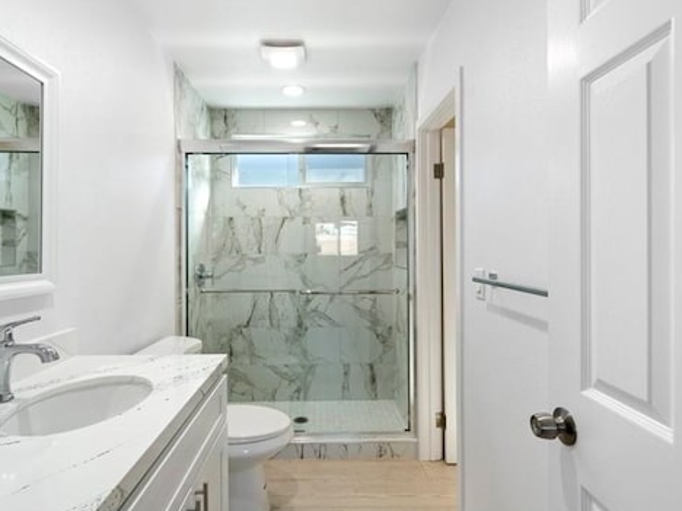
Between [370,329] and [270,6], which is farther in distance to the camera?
[370,329]

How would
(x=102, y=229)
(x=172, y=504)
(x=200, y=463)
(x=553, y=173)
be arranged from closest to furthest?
(x=553, y=173) → (x=172, y=504) → (x=200, y=463) → (x=102, y=229)

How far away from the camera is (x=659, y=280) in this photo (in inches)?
24.1

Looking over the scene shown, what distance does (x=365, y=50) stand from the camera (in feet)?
8.38

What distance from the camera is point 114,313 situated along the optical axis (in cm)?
187

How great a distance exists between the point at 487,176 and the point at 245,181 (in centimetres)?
173

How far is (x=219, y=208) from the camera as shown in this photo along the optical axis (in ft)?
9.74

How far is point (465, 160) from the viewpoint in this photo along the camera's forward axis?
6.12ft

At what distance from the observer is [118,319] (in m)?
1.91

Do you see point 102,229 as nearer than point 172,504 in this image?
No

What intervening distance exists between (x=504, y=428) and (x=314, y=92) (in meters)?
2.55

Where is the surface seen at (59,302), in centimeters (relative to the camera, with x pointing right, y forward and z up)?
(-92, 146, -15)

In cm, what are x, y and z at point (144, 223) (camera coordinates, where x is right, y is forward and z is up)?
(-97, 223, 16)

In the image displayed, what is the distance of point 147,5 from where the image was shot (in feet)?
6.61

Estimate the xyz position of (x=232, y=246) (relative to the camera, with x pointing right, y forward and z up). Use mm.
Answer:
(-717, 2984, 61)

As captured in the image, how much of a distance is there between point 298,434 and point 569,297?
2338 mm

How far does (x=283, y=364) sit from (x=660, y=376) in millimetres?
2709

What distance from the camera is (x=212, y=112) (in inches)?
144

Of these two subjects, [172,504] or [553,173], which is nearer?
[553,173]

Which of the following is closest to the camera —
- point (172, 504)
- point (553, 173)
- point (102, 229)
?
point (553, 173)

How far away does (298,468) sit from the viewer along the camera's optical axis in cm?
261

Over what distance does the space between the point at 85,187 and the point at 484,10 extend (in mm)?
1568

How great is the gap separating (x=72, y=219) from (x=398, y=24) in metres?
1.74
